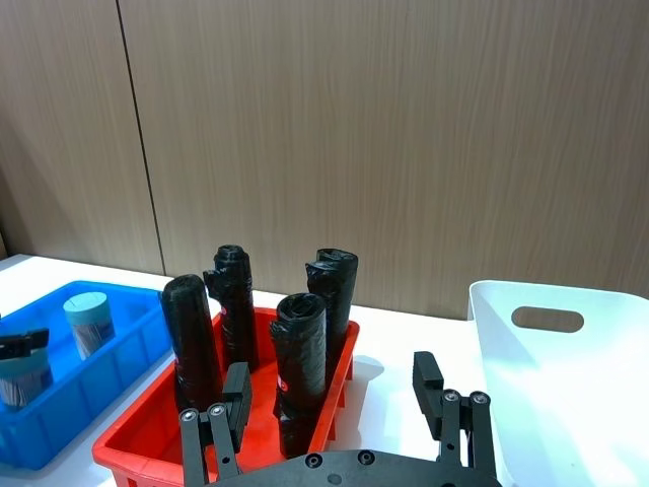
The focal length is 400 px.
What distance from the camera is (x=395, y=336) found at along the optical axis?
576mm

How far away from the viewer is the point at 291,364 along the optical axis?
0.327 metres

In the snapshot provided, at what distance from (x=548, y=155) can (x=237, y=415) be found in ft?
1.636

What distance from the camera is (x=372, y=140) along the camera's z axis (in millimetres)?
555

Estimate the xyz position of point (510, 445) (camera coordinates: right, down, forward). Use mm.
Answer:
(189, 203, 397)

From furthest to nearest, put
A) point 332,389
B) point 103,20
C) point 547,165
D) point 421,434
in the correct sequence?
point 103,20, point 547,165, point 421,434, point 332,389

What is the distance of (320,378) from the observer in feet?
1.147

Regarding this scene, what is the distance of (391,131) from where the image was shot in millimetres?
543

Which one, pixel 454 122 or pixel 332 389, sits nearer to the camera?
pixel 332 389

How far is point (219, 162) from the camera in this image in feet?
2.109

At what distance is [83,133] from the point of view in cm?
70.5

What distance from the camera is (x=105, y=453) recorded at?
307mm

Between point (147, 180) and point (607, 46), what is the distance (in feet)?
2.237

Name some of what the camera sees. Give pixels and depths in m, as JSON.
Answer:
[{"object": "black rolls", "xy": [298, 356], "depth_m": 0.323}]

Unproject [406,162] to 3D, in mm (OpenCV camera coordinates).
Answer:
(116, -112, 551)

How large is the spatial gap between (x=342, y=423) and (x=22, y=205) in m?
0.793

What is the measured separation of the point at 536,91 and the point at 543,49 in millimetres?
46

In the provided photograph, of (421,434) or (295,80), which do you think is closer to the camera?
(421,434)
